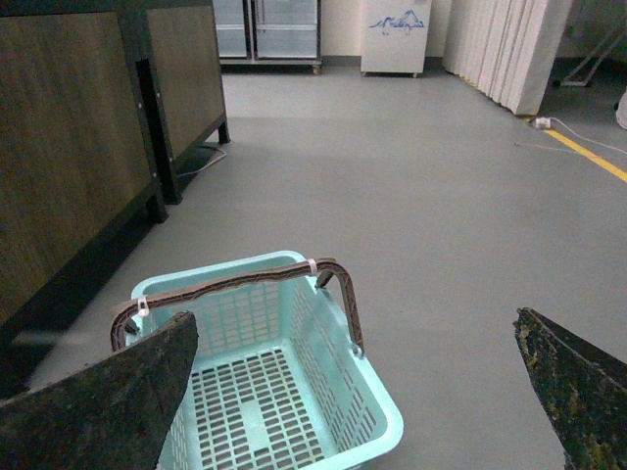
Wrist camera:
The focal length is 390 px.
The vector from the basket at (382, 416) to point (263, 341) has a length of 35 cm.
Given the basket at (382, 416) and point (283, 328), the farther one from the lens is point (283, 328).
Between point (155, 147) and point (263, 341), the one that comes first in depth is point (263, 341).
Given point (349, 394) and point (555, 368), the farther one from the lens is point (349, 394).
